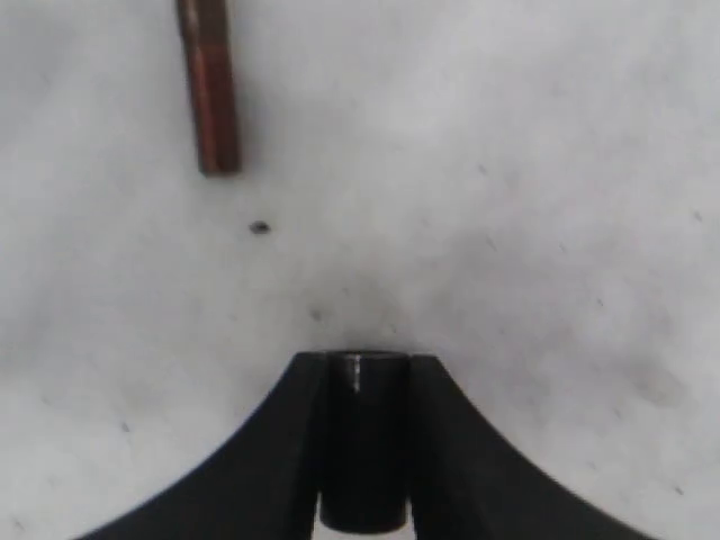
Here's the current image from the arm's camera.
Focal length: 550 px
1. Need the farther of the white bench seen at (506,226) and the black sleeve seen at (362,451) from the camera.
the white bench
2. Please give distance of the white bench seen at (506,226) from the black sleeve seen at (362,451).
6.5 centimeters
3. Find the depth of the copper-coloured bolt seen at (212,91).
11.0 centimeters
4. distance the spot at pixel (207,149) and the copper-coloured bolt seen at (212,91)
1.1 centimeters
